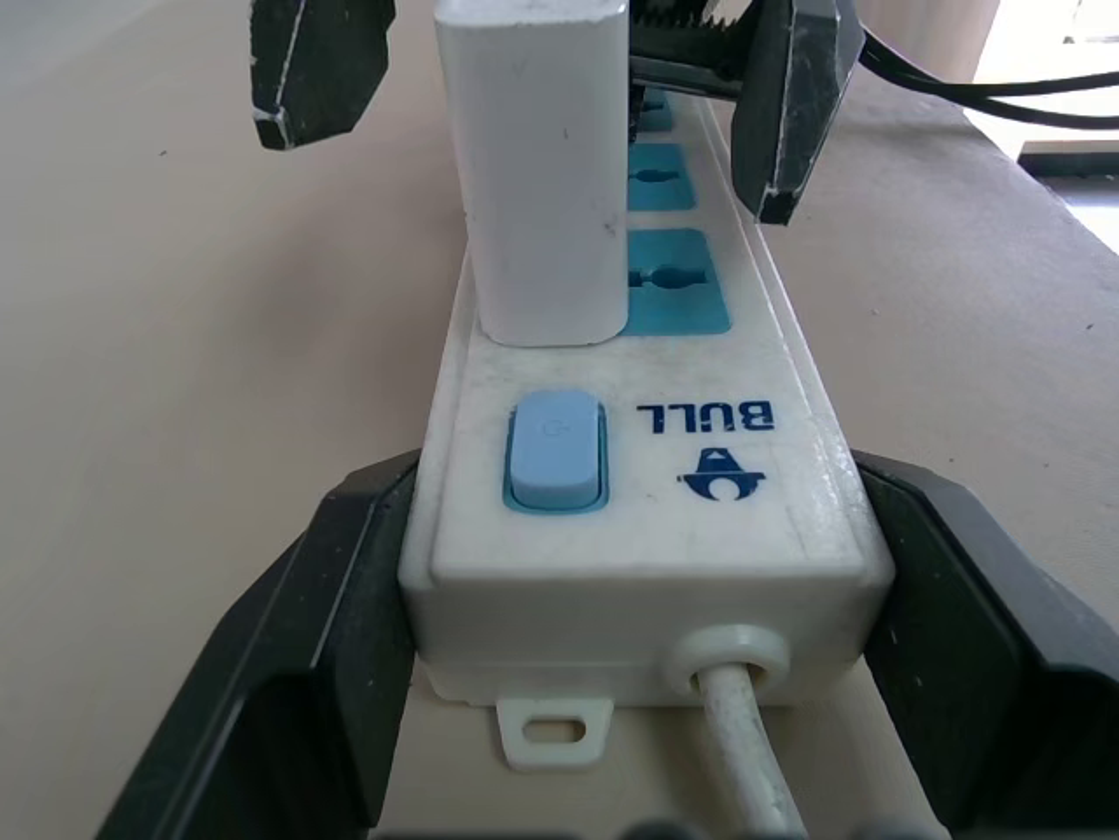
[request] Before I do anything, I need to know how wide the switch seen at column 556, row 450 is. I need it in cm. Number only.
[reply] 1.1
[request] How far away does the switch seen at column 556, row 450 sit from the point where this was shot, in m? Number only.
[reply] 0.088
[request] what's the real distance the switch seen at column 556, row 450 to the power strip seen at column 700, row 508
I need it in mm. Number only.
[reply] 19
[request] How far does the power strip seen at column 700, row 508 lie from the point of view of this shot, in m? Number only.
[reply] 0.084
